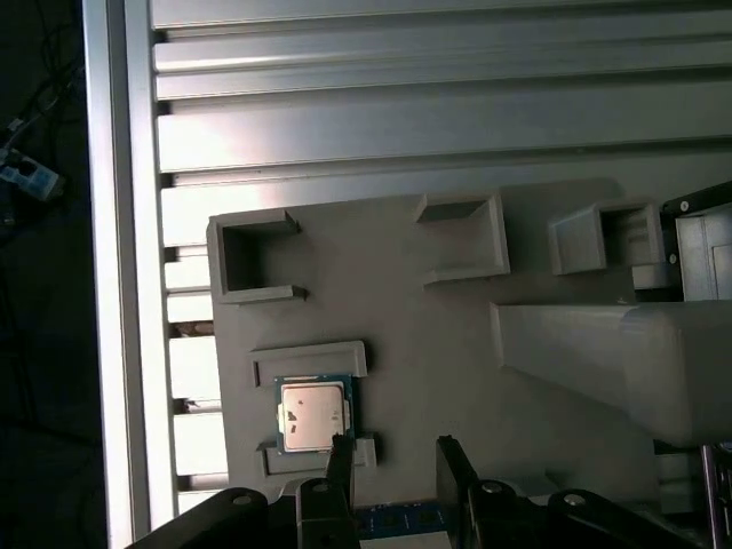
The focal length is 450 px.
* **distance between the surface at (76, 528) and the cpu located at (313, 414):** 1166 mm.
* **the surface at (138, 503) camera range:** 232 mm.
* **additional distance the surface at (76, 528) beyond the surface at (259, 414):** 810 mm.
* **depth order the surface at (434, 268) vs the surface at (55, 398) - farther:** The surface at (55, 398).
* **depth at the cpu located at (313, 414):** 215 mm.
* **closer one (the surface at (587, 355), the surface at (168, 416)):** The surface at (587, 355).
